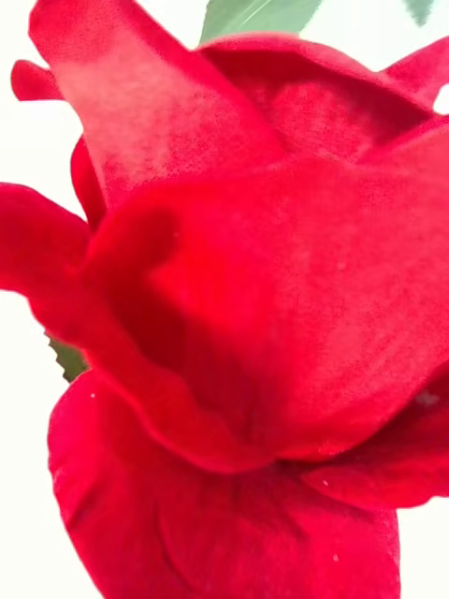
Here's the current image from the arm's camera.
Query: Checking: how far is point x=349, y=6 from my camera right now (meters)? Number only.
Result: 0.147
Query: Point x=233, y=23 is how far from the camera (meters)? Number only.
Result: 0.162
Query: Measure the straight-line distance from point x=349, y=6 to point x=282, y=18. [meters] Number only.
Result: 0.027
